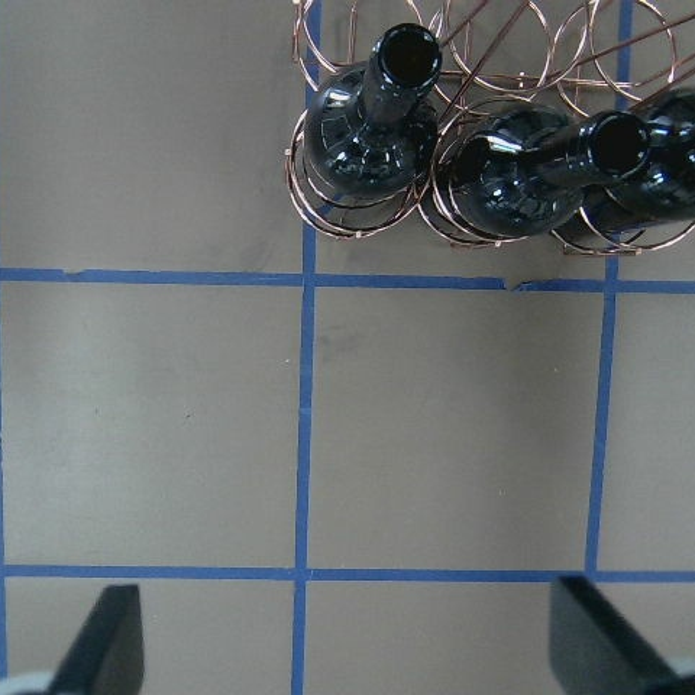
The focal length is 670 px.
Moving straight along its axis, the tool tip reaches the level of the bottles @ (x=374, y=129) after 180 mm.
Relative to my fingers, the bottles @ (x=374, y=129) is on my right.
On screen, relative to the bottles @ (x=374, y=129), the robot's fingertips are lower.
